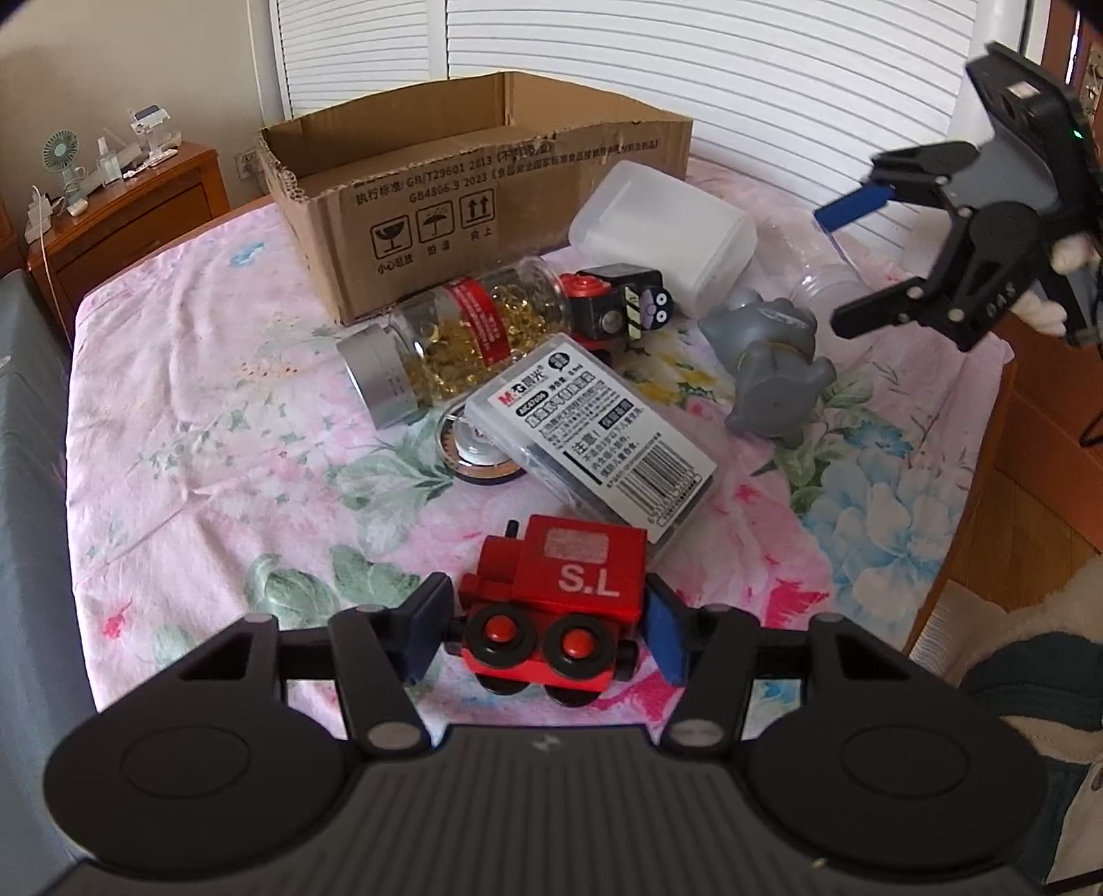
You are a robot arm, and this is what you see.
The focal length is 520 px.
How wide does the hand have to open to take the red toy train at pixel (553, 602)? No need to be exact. It's about 5 centimetres across.
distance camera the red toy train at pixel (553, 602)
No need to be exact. Its depth is about 12 centimetres.
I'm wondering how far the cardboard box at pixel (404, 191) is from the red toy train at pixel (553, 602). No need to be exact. 20 centimetres or so.
